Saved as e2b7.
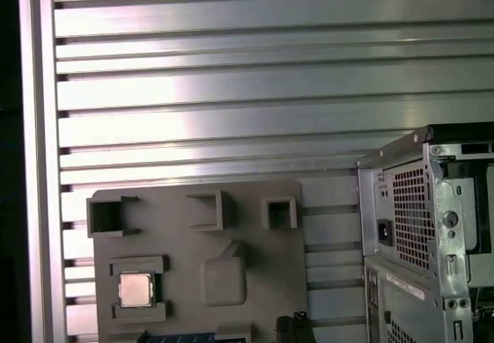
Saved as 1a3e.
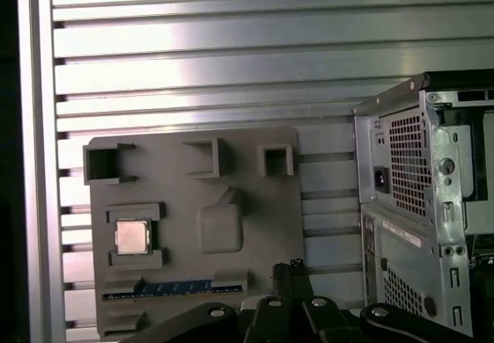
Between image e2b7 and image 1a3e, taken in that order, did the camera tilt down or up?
down
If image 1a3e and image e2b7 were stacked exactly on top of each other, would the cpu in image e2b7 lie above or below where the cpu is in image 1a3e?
below
